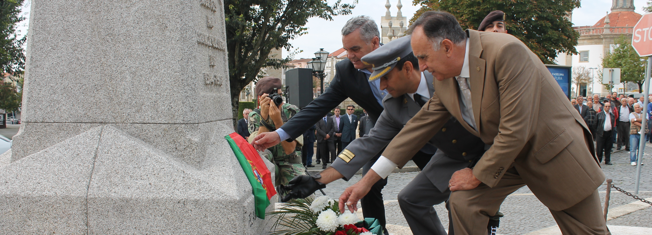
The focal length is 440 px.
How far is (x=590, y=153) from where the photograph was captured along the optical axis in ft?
7.68

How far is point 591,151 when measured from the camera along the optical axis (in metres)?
2.40

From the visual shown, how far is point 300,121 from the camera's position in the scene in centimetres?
369

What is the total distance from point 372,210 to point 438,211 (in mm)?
2169

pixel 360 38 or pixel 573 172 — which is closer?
pixel 573 172

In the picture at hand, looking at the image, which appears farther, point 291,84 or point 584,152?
point 291,84

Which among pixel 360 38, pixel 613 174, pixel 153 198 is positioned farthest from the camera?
pixel 613 174

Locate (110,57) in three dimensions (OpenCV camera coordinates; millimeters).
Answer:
(-1449, -403, 2994)

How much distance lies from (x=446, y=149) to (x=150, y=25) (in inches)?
84.9

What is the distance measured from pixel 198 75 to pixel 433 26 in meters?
1.65

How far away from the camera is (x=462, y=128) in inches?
114

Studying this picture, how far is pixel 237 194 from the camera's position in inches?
106

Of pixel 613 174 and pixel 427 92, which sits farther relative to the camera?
pixel 613 174

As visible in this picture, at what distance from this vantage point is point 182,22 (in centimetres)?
297

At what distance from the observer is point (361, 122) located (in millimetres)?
13453

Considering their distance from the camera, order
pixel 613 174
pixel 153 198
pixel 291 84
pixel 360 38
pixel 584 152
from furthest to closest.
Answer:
1. pixel 291 84
2. pixel 613 174
3. pixel 360 38
4. pixel 153 198
5. pixel 584 152

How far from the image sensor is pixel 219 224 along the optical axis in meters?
2.68

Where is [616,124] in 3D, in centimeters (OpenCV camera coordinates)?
(960, 25, 1471)

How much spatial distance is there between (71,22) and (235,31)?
1561cm

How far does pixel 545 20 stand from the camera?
24.1 m

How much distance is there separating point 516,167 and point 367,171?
1694mm

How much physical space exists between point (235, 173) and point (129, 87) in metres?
0.92

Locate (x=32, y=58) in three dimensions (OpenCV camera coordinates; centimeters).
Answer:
(-201, -40, 304)
